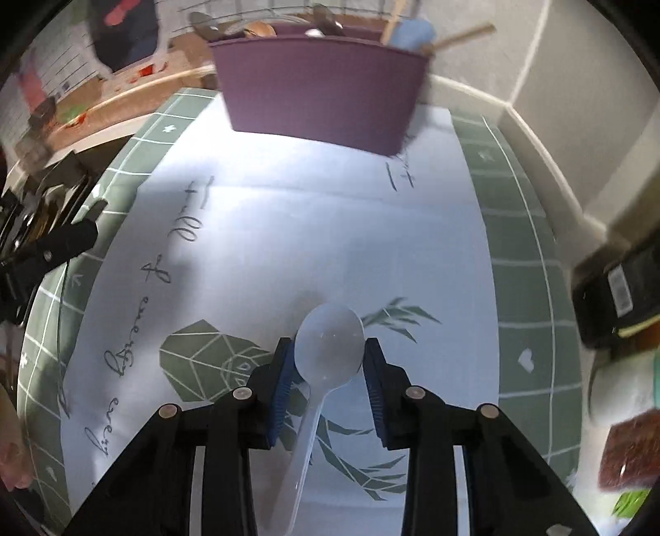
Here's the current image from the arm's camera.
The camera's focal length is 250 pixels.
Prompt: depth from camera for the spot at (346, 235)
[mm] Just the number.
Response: 163

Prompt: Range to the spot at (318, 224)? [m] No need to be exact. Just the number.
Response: 0.17

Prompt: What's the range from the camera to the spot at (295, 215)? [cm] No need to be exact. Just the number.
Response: 17

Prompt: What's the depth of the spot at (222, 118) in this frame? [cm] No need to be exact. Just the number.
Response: 23

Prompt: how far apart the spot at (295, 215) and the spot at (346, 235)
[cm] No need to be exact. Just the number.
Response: 4

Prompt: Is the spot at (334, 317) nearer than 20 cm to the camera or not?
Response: Yes.

